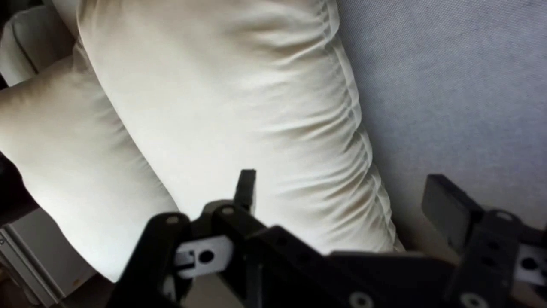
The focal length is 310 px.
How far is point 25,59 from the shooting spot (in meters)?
0.561

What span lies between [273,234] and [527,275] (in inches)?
3.74

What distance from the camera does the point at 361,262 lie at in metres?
0.092

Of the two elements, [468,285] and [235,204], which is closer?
[468,285]

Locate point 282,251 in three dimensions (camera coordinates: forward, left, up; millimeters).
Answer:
(87, -3, -27)

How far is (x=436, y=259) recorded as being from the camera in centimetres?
9.5

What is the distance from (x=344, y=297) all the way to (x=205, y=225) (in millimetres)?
62

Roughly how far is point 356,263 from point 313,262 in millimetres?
17

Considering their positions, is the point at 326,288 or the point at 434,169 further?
the point at 434,169

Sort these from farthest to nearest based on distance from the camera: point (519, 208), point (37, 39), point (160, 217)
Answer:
1. point (37, 39)
2. point (519, 208)
3. point (160, 217)

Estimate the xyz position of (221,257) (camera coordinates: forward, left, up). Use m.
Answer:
(0.117, 0.019, -0.039)

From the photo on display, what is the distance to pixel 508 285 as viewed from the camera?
0.073 metres

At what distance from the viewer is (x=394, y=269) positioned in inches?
3.53

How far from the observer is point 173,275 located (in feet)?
0.297

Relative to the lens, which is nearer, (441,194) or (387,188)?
(441,194)

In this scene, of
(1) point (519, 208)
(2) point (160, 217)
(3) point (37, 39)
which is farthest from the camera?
(3) point (37, 39)

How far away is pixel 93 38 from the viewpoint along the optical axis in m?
0.291

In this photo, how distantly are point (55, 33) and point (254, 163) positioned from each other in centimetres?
53.3

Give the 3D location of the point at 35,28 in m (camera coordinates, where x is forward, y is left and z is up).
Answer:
(0.564, 0.423, 0.224)

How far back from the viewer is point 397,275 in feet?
0.286

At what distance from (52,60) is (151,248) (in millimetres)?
643

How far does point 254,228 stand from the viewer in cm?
10.3

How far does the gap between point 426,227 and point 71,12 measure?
2.091ft
